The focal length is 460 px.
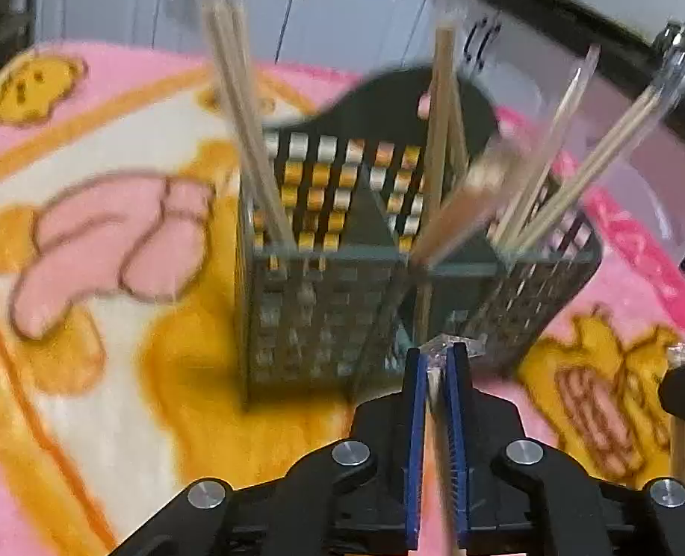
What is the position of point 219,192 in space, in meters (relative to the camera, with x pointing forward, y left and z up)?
(0.353, 0.099, 0.066)

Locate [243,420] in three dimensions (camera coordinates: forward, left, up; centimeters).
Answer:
(22.6, 5.3, -7.3)

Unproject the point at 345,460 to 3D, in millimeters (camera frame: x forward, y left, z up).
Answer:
(79, 0, -33)

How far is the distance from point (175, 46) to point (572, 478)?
1.496m

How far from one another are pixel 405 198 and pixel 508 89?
2.540 feet

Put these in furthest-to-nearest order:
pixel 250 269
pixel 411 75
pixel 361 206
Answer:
pixel 361 206 > pixel 411 75 > pixel 250 269

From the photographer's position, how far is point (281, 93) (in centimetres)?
50.8

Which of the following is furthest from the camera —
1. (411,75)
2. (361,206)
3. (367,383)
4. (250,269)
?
(367,383)

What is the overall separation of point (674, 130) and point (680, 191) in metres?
0.088

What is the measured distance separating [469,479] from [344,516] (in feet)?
0.072

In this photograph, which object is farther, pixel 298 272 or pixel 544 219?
pixel 544 219

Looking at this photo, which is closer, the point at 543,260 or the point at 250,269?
the point at 250,269

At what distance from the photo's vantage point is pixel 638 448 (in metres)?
0.255

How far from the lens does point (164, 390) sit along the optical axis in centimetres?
22.7

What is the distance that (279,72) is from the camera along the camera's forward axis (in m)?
0.556

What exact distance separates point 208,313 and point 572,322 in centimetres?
26.7

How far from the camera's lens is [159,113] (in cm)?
42.2

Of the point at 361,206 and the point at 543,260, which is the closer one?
the point at 543,260

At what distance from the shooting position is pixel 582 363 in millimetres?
306

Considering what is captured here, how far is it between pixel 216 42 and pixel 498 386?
0.821ft

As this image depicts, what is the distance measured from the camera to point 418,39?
4.232ft

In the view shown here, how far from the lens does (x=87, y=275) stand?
0.264 meters

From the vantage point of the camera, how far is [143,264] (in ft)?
0.927
